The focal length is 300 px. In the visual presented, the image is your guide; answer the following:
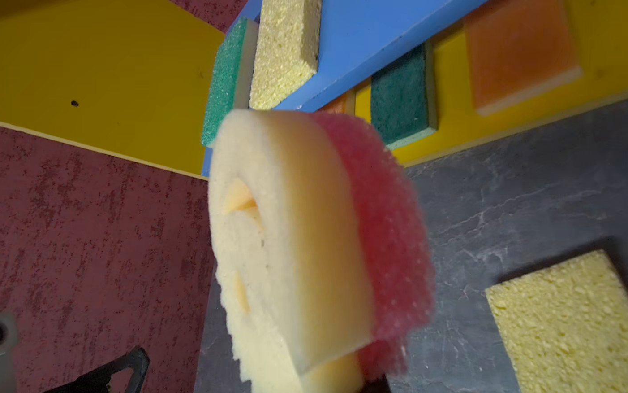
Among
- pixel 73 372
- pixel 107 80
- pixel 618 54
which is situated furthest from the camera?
pixel 73 372

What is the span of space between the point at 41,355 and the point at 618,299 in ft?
2.549

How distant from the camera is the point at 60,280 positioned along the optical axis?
1.939 ft

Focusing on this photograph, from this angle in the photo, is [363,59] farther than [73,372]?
No

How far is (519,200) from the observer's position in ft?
0.708

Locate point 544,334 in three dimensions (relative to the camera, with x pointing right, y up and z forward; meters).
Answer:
(0.148, -0.082, 0.177)

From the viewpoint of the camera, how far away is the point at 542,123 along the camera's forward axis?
0.693 feet

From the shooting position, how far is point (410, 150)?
0.295m

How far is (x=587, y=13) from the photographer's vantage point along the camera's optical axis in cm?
19.2

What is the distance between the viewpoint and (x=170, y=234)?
27.96 inches

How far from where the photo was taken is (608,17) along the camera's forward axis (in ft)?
0.596

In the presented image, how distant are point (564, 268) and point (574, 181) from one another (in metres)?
0.058

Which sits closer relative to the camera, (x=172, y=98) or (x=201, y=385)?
(x=172, y=98)

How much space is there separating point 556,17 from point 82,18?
0.439 meters

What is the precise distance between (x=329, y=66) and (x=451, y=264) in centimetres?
18.1

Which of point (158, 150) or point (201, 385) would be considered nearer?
point (158, 150)

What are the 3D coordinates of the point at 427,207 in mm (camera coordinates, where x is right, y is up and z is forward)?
(110, -10, 280)

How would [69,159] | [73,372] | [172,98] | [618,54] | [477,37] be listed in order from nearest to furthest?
[618,54] → [477,37] → [172,98] → [73,372] → [69,159]

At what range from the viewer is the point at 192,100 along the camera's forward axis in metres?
0.401

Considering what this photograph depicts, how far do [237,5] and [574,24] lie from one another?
1.769ft

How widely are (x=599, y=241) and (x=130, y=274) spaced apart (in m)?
0.740

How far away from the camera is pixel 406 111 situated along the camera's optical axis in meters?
0.285

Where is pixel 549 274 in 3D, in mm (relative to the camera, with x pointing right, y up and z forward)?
(154, -48, 181)
